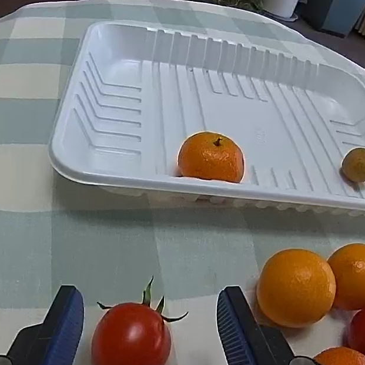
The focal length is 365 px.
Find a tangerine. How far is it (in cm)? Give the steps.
Position in the image: (210, 157)
Edge pixels: (179, 153), (244, 159)
Size in the image = √((244 - 179)² + (159 - 153)²) = 65 px
Real size ≈ 3.9 cm
Depth = focal length × real size / size in the image = 365 × 3.9 / 65 = 21.9 cm
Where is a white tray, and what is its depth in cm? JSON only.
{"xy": [66, 157], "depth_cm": 18.3}
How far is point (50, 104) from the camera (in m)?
0.260
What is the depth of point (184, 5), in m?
0.451
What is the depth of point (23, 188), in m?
0.205
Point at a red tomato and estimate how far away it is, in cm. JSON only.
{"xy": [132, 344], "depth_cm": 13.3}
